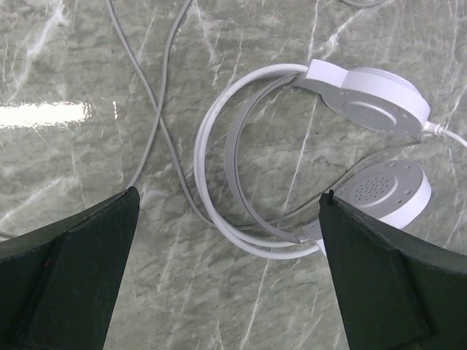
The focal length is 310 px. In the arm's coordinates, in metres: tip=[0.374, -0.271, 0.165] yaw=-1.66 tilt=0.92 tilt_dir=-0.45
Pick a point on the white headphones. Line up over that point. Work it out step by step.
White headphones: at (391, 191)
Spot straight below the gripper: (168, 173)
Gap right in the picture: about 0.192 m
Gap up in the picture: about -0.016 m
Picture right, in the arm's axes = (cos(yaw), sin(yaw)) = (cos(-1.66), sin(-1.66)) = (-0.089, -0.996)
Picture up, in the arm's axes = (-sin(yaw), cos(yaw)) = (0.996, -0.089)
Move = gap right * picture right + gap up * picture up = 0.192 * (-0.089, -0.996) + (-0.016) * (0.996, -0.089) = (-0.033, -0.190) m
Target = tip + move = (0.374, -0.271) + (-0.033, -0.190) = (0.341, -0.461) m
Distance to move = sqrt((-0.033)^2 + (-0.190)^2) = 0.193 m
Lined up to begin with (within 0.02 m)? 0.193 >= 0.02, so no
